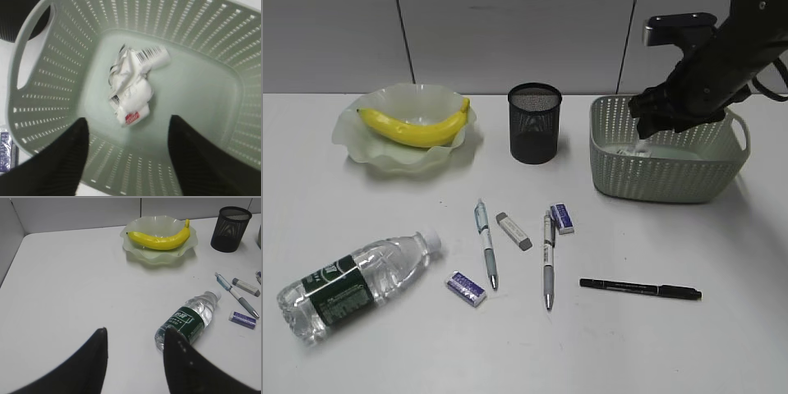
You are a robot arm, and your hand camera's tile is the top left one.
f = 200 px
how far between the waste paper near 132,83 and the spot at 38,90 -> 9.3 cm
How far do you reckon the spot at 132,126 is from the spot at 122,165? -> 4.4 cm
depth from camera for the waste paper near 132,83 -> 21.4 cm
